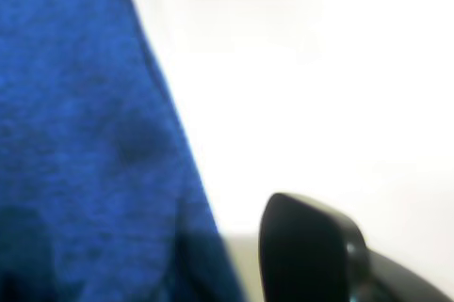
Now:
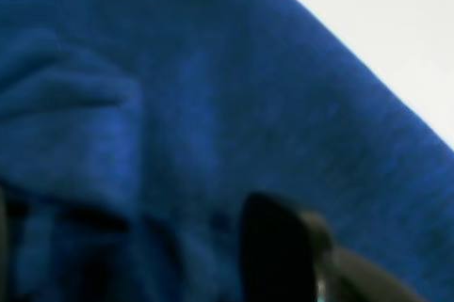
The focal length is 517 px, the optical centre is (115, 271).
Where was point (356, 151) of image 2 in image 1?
out of view
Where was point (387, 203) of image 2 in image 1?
out of view
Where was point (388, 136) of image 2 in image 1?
out of view
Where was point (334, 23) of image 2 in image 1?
out of view
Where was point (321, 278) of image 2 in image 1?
on the gripper
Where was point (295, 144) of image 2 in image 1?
out of view
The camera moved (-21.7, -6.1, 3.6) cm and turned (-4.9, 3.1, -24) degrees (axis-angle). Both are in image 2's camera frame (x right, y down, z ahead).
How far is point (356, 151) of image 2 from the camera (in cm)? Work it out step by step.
In image 1: out of view, so can't triangulate
Depth ≈ 14.7 cm
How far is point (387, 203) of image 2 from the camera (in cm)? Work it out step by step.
In image 1: out of view, so can't triangulate
Depth ≈ 14.5 cm
